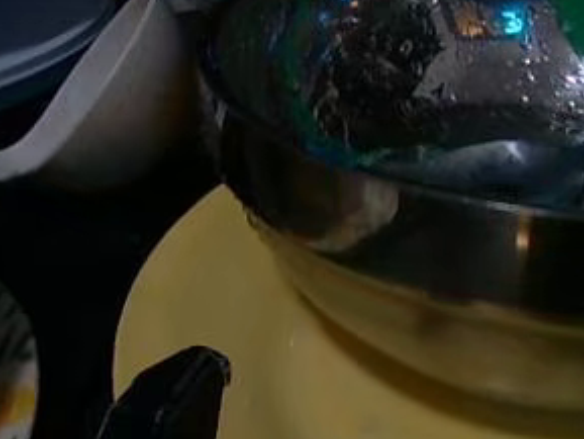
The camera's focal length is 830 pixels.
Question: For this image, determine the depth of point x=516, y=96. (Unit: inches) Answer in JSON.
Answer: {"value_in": 8.8}

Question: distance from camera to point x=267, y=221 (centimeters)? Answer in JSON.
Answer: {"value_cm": 16.6}

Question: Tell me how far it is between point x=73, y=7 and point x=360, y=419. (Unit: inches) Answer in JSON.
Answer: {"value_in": 11.0}

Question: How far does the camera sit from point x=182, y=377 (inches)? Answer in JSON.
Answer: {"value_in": 3.7}

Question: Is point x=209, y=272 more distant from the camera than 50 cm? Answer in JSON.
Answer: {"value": false}

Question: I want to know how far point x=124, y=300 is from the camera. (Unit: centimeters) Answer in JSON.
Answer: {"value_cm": 22.1}

